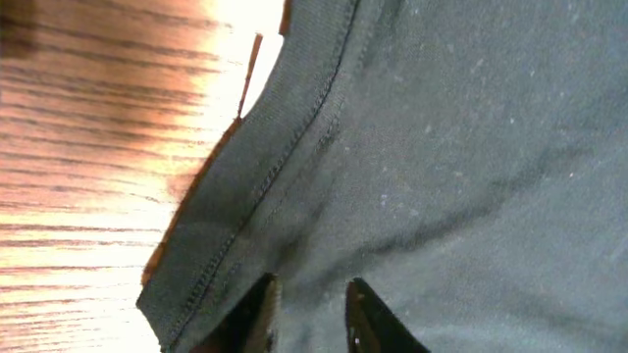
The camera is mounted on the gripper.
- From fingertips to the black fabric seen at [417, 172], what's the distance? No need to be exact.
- about 6 cm
